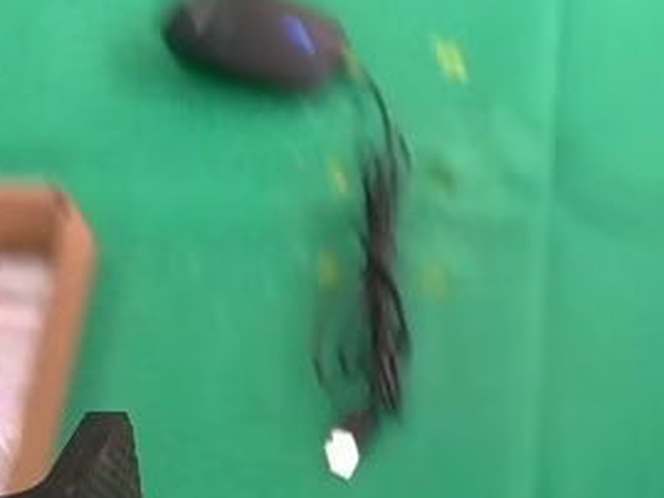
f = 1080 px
Question: is point x=329, y=146 nearer to camera compared to point x=512, y=481
Answer: no

Question: is point x=551, y=102 nearer to camera compared to point x=467, y=385
Answer: no

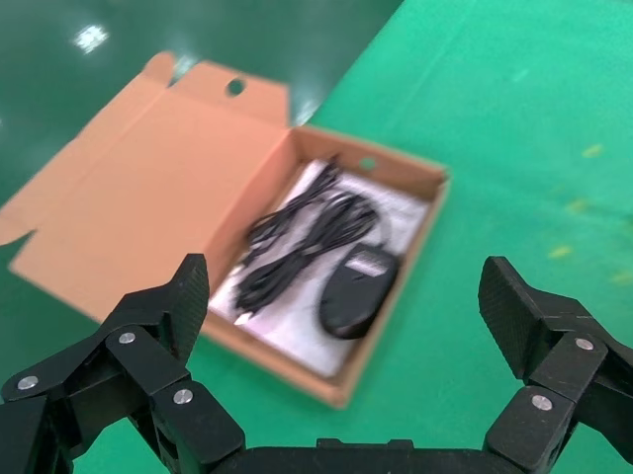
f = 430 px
Question: is point x=575, y=224 nearer to camera compared to point x=435, y=433
Answer: no

